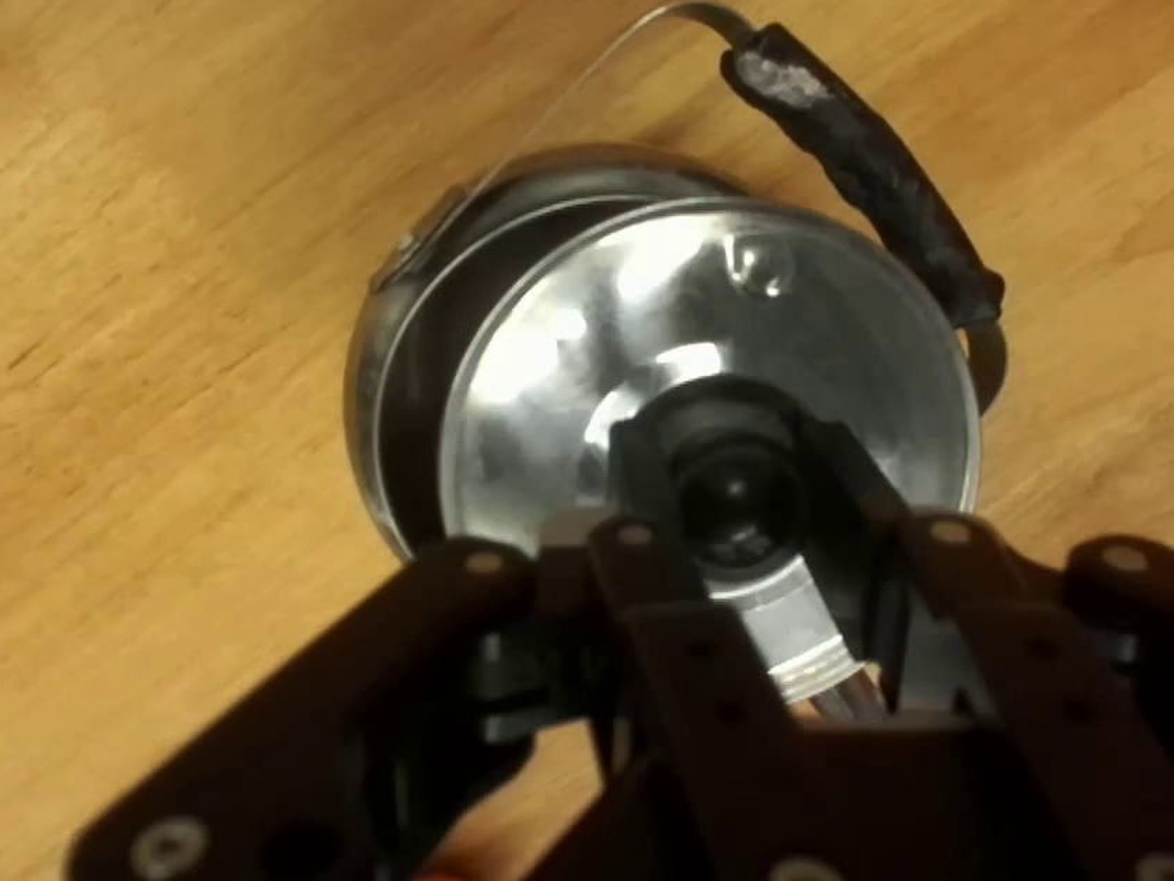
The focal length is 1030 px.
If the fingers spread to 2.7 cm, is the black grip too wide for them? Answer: No.
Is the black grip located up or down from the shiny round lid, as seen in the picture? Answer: up
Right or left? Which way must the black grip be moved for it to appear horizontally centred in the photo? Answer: left
